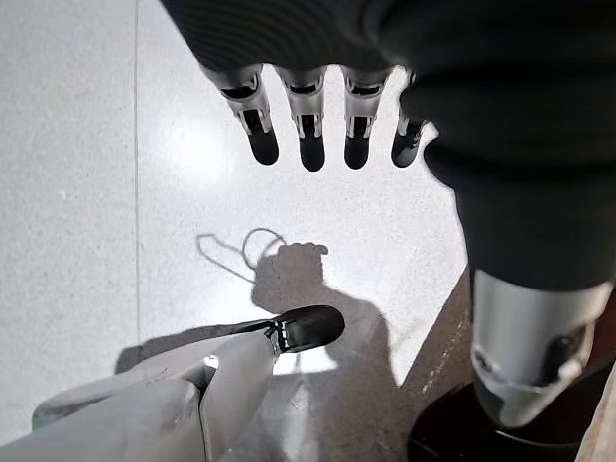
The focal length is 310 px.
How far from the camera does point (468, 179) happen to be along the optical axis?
6.0 cm

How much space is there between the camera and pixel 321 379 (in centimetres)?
51.2

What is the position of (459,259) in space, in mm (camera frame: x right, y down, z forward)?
(287, 54, 576)

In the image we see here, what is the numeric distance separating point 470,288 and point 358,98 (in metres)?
0.112

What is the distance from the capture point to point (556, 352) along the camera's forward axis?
0.070 metres

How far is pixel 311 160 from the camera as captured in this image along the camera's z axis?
0.190 meters

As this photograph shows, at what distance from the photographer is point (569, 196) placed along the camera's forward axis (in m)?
0.053

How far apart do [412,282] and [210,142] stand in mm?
446

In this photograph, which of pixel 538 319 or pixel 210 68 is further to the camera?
pixel 210 68

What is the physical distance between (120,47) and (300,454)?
779mm

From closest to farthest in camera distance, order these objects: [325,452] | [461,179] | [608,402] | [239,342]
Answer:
[461,179] < [608,402] < [239,342] < [325,452]

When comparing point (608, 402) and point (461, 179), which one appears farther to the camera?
point (608, 402)

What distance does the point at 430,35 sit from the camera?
5.5 centimetres

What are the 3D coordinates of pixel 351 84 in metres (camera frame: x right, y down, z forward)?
(0.020, -0.067, 0.146)

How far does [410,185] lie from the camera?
0.596 metres

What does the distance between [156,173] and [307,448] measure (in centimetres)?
52.8

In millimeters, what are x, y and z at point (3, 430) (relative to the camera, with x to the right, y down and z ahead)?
(-456, 300, 455)

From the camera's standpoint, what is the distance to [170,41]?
611 mm

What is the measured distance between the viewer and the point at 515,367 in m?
0.077

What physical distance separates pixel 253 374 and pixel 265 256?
0.263 metres

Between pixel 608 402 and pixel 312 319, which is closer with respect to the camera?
pixel 608 402

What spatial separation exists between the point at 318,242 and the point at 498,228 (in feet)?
1.634

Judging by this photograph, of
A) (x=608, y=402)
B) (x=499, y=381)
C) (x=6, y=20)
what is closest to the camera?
(x=499, y=381)
